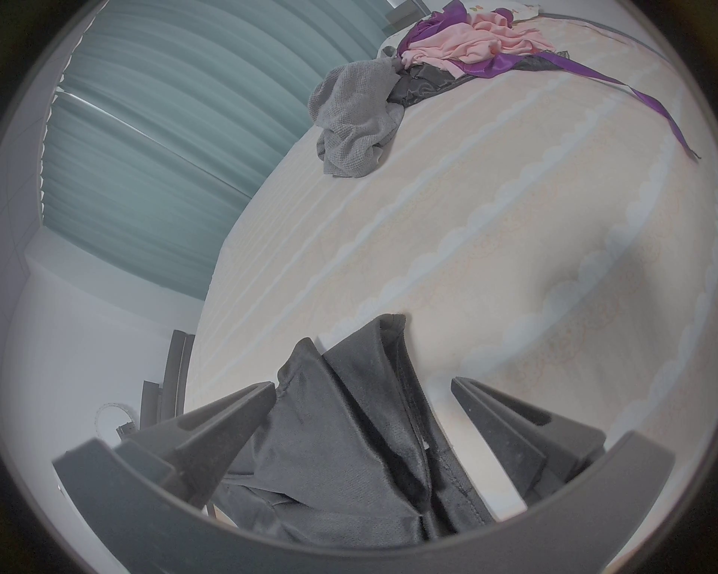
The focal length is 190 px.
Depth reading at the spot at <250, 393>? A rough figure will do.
7 cm.
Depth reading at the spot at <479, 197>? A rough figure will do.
13 cm.
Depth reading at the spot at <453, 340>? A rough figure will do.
11 cm.
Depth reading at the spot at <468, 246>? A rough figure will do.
12 cm.
